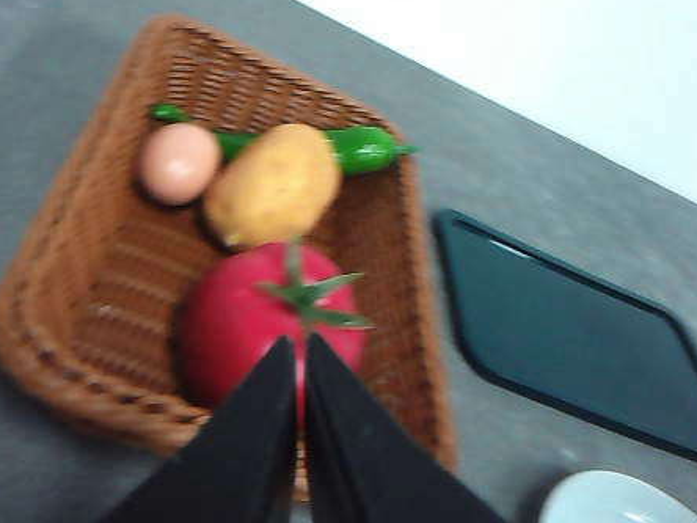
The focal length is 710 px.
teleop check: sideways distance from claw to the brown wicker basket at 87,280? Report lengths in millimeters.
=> Left 100 mm
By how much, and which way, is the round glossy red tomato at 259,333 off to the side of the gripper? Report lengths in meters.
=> Left 0.017 m
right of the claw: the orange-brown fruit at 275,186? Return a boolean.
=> False
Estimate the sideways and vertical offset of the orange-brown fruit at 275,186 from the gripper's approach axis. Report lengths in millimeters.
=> Left 14 mm; down 59 mm
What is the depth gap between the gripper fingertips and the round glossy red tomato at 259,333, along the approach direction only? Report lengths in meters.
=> Approx. 0.141 m
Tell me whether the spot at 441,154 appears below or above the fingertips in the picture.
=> Above
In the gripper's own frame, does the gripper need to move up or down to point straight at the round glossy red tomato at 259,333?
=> Down
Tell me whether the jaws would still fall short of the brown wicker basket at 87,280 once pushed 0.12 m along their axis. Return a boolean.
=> True
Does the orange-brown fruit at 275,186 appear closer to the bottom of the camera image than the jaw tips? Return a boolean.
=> False
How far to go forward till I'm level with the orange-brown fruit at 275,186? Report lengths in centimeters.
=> Approx. 24.1 cm
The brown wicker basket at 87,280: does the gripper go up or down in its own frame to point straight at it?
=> Down
